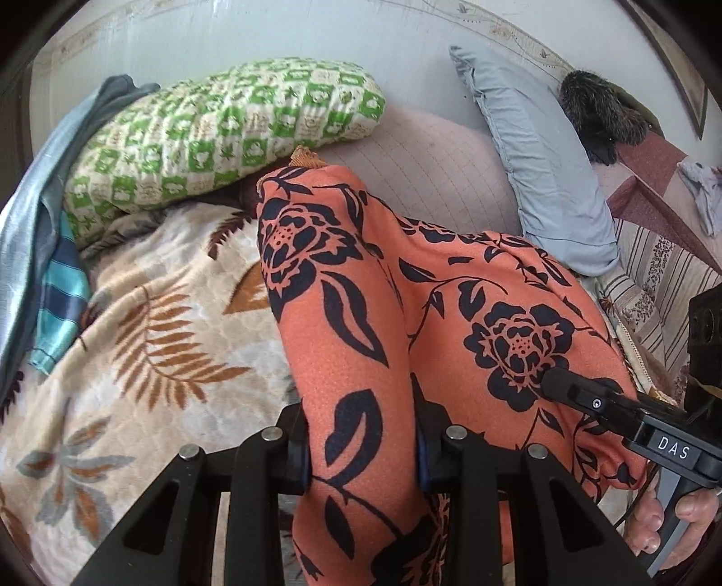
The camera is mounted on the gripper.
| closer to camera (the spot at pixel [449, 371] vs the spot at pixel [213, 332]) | the spot at pixel [449, 371] |
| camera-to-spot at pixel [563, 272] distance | 0.162 m |
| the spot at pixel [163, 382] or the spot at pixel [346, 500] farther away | the spot at pixel [163, 382] |
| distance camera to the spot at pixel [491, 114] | 0.434 m |
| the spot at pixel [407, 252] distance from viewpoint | 0.187 m |
